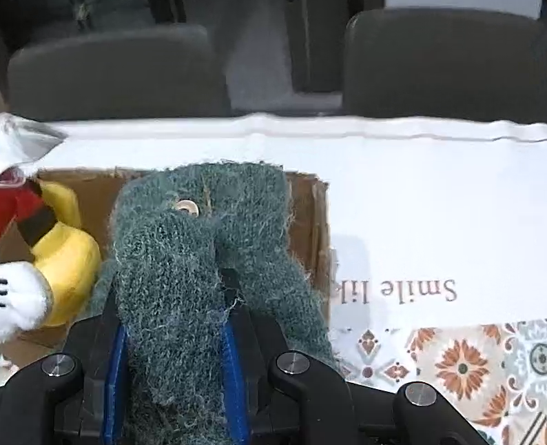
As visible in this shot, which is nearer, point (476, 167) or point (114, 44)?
point (476, 167)

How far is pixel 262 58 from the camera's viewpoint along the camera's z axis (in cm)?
203.4

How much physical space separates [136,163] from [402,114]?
38.1cm

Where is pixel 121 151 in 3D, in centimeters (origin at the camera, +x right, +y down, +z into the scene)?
(-20.4, -9.5, 54.3)

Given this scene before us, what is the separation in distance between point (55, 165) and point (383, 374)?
1.613 feet

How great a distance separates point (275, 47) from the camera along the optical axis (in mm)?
2103

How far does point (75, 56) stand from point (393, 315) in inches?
21.96

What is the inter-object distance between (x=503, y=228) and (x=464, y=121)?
0.18 meters

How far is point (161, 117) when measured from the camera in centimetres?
59.3

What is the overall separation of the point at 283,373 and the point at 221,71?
534 mm

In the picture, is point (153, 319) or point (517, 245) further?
point (517, 245)

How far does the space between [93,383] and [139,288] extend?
1.09 inches

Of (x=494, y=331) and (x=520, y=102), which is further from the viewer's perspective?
(x=520, y=102)

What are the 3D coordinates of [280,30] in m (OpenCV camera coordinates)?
(0.072, -1.055, 2.210)

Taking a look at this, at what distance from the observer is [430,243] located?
42.9 cm

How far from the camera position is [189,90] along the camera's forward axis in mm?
569

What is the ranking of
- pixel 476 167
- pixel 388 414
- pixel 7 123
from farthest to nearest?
pixel 476 167 > pixel 7 123 > pixel 388 414

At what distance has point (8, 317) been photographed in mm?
103

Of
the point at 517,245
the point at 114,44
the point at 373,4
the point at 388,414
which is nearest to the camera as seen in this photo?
the point at 388,414

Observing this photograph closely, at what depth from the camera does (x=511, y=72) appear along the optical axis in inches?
21.88

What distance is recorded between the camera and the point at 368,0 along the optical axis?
118.4 cm

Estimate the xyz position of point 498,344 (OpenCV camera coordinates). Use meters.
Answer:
(0.220, 0.118, 0.354)

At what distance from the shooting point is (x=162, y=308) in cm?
9.4
